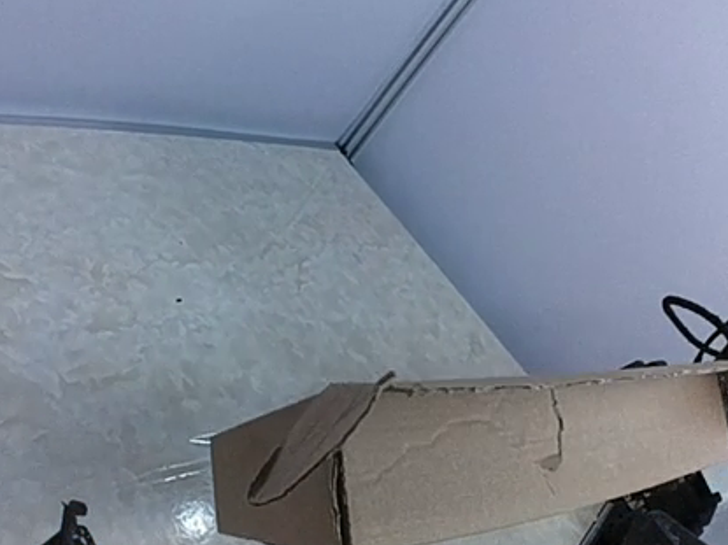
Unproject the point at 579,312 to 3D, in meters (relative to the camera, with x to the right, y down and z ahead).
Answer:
(0.330, 0.063, 0.911)

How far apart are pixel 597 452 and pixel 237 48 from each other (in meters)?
0.689

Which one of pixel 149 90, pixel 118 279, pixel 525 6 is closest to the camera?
pixel 118 279

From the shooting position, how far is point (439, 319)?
0.844m

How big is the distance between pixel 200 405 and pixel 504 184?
25.30 inches

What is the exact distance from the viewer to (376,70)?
99.7 centimetres

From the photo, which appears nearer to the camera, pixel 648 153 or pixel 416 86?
pixel 648 153

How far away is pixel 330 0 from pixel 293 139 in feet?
0.866

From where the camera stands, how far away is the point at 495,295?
0.992 meters

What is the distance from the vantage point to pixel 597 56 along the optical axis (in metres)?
0.855

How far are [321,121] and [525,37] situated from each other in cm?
36.7

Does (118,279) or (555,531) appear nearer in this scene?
(118,279)

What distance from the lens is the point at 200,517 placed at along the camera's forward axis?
419 millimetres

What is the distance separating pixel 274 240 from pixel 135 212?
179 mm

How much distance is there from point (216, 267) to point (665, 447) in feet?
1.570

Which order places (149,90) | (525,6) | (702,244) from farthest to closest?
(525,6), (702,244), (149,90)

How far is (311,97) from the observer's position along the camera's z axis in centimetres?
95.4

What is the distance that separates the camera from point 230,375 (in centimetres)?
54.3

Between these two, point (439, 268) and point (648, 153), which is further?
point (439, 268)

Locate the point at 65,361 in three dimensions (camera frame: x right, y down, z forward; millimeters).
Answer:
(-231, 71, 440)

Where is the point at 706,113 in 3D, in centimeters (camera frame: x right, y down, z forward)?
(48.7, -22.3, 76.9)

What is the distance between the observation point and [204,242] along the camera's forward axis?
65.3 cm

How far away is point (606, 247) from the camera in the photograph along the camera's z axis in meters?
0.879
